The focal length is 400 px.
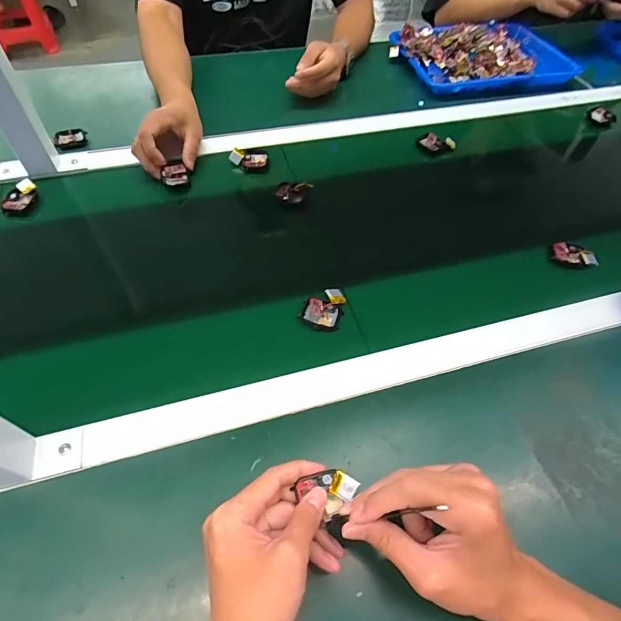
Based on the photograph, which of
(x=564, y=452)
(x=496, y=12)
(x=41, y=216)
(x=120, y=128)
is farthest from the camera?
(x=496, y=12)

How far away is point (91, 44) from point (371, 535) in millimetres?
2822

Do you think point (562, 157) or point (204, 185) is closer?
point (204, 185)

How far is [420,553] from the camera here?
0.273m

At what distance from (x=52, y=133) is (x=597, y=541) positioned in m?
0.838

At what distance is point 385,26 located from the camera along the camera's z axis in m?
1.973

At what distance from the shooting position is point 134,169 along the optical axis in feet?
1.964

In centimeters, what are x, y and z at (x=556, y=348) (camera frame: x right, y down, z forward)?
(26.3, 4.1, 43.2)

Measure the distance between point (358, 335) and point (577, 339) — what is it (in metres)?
0.236

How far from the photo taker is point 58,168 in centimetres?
58.7

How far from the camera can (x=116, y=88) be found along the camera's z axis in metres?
0.735

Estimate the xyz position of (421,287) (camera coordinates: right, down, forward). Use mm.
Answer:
(178, -37, 648)

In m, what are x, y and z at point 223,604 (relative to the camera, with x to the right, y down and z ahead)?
(-0.056, 0.188, 0.257)

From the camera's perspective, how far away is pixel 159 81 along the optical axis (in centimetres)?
64.7

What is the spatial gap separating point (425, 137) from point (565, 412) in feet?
1.542

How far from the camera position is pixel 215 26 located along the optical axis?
0.849 meters

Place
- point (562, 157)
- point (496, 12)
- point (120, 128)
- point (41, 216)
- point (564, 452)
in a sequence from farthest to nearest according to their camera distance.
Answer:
point (562, 157)
point (496, 12)
point (120, 128)
point (41, 216)
point (564, 452)

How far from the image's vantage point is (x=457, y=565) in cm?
26.4

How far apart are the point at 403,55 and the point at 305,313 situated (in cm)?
63.9

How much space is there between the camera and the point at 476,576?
10.44 inches

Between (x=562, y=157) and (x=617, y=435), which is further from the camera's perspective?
(x=562, y=157)

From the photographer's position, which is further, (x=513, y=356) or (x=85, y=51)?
(x=85, y=51)

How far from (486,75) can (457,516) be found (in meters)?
0.816
